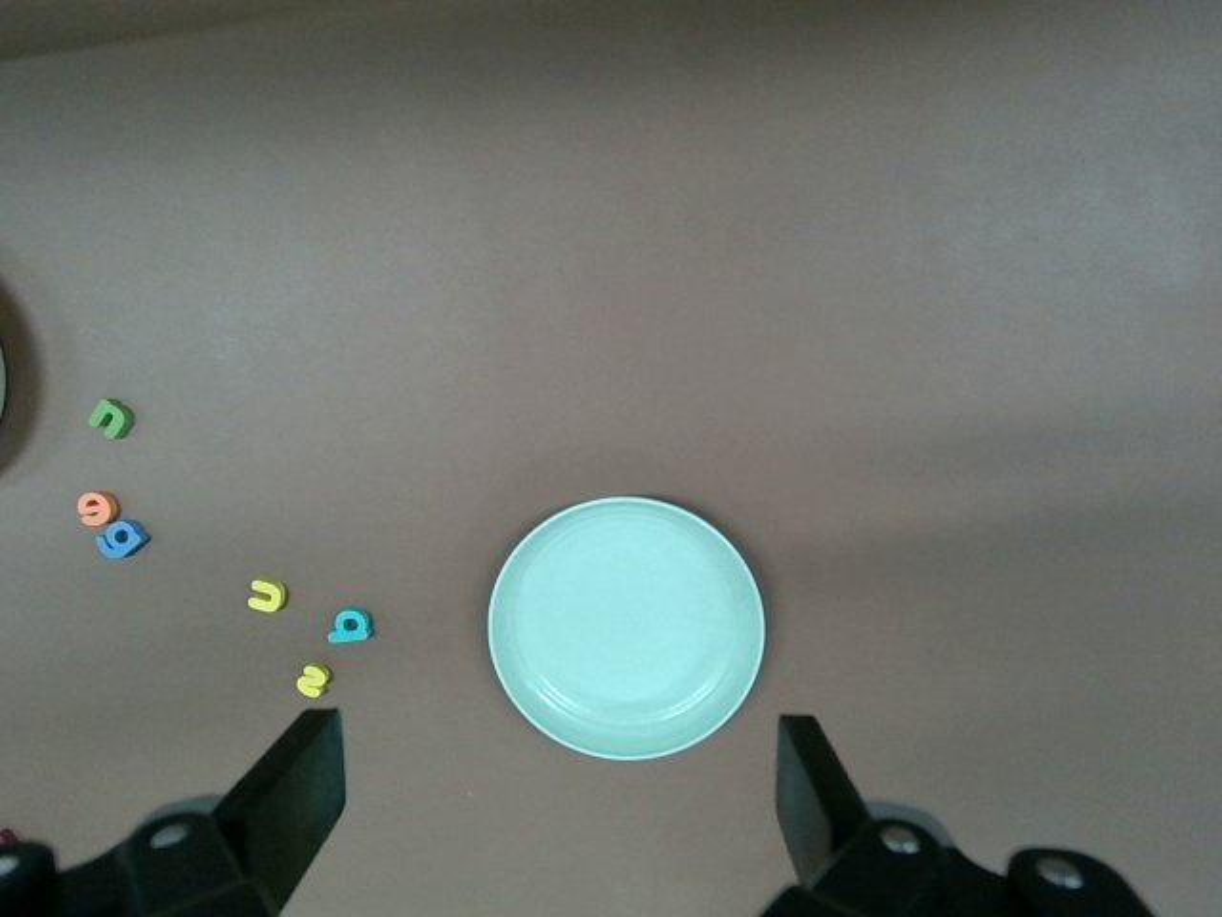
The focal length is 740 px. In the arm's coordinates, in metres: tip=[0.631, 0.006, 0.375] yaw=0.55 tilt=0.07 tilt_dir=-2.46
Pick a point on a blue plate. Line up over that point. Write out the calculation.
Blue plate: at (625, 616)
Where the gripper would land: (630, 479)
Error right in the picture ≈ -0.004 m
Error up in the picture ≈ -0.101 m
Picture right, in the arm's axes = (cos(yaw), sin(yaw)) = (cos(0.55), sin(0.55)) = (0.853, 0.523)
Picture up, in the arm's axes = (-sin(yaw), cos(yaw)) = (-0.523, 0.853)
Move = error right × picture right + error up × picture up = -0.004 × (0.853, 0.523) + (-0.101) × (-0.523, 0.853) = (0.049, -0.088) m
Goal = tip + move = (0.631, 0.006) + (0.049, -0.088) = (0.680, -0.082) m
Length of the move = √(0.049² + (-0.088)²) = 0.101 m
Lined up before the move (within 0.02 m)? 0.101 ≥ 0.02, so no
